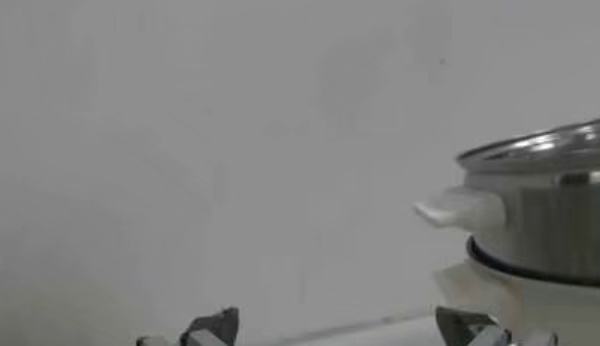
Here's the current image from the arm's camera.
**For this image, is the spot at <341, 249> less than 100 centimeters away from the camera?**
Yep

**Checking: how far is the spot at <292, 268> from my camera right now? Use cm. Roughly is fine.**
About 65 centimeters

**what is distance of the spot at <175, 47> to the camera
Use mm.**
About 645 millimeters

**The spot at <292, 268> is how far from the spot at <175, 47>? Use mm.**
About 325 millimeters

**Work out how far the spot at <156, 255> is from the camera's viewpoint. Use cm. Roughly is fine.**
About 66 centimeters

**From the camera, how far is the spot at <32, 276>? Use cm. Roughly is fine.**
About 67 centimeters

